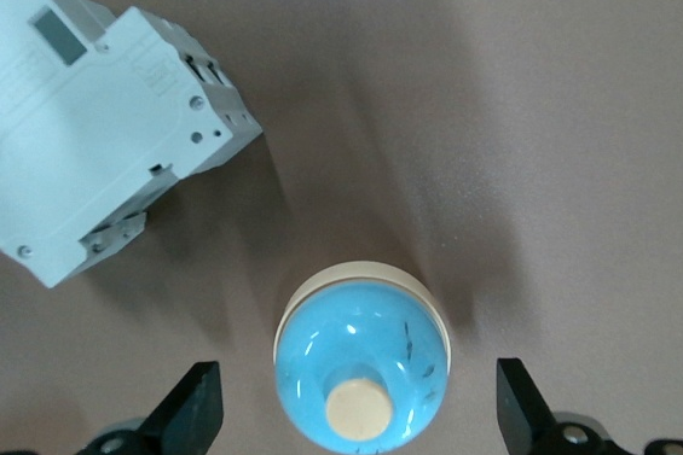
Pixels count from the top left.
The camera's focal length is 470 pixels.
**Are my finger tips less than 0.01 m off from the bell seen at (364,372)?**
no

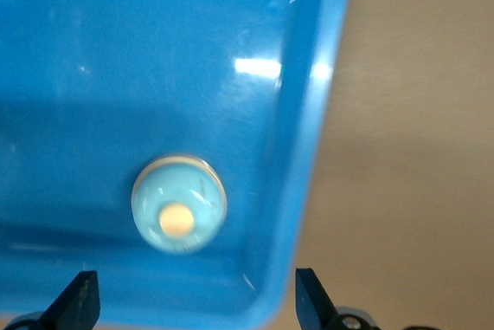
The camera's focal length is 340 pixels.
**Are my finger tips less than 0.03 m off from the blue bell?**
no

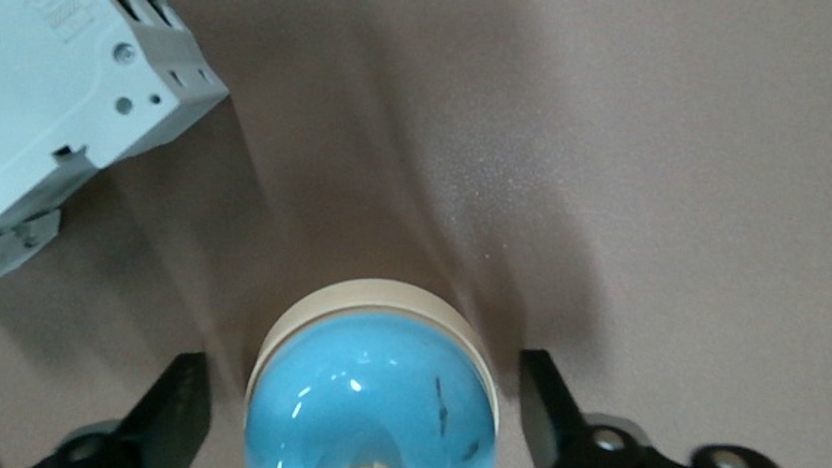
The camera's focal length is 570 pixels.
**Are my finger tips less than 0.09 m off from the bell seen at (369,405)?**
yes

